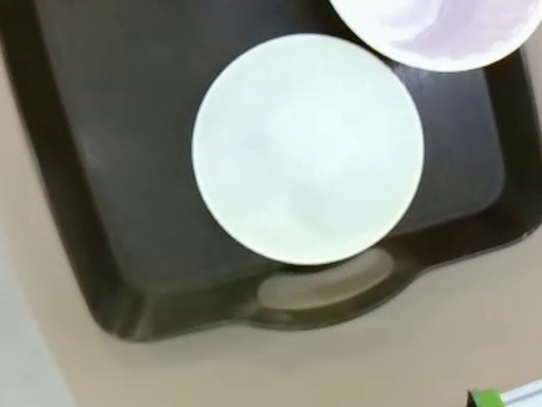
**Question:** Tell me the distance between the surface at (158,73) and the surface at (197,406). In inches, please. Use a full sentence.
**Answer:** In the real scene, the surface at (158,73) and the surface at (197,406) are separated by 8.8 in, point to point.

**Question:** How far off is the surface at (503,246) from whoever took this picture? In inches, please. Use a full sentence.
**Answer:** The camera is separated from the surface at (503,246) by 11.8 in.

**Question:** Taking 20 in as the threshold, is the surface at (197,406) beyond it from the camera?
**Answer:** no

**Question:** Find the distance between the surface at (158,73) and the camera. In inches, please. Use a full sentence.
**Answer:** The surface at (158,73) is at a depth of 12.1 in.

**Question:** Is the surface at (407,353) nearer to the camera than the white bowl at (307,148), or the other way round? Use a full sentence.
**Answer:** Between the white bowl at (307,148) and the surface at (407,353), the one more in the foreground is the white bowl at (307,148).

